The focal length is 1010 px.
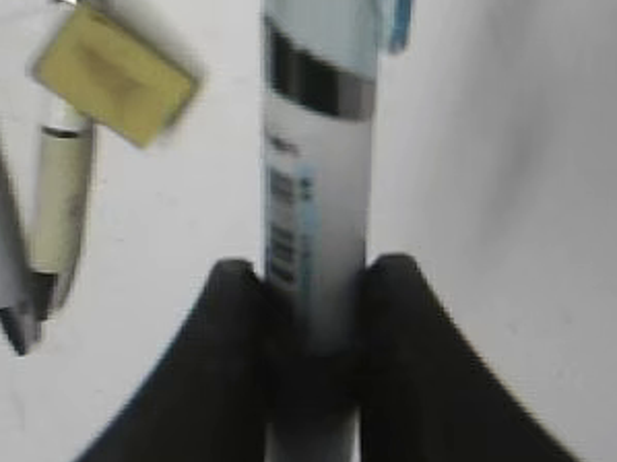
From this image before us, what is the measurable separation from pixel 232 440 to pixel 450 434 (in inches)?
0.69

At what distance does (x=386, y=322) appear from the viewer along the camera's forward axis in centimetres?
10.1

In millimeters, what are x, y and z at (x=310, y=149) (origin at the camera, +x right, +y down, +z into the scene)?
(0, -8, 97)

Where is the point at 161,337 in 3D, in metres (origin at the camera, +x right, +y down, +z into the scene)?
(-0.039, 0.028, 0.276)

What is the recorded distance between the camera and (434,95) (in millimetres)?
242

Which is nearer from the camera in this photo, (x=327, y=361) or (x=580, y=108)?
(x=327, y=361)

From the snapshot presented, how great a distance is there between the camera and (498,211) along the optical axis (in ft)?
0.830

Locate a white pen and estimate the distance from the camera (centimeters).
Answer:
(318, 139), 9.6 centimeters

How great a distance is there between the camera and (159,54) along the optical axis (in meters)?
0.237

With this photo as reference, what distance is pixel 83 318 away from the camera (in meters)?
0.276

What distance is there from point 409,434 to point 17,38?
7.49 inches

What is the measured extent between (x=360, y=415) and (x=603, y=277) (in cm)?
15.8

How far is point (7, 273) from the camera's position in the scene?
269 millimetres

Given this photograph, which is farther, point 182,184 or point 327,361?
point 182,184

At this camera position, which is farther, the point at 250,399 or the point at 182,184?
the point at 182,184

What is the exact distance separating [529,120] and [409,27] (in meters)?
0.037

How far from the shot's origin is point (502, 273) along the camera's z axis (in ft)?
0.852

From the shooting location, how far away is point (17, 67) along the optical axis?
249mm
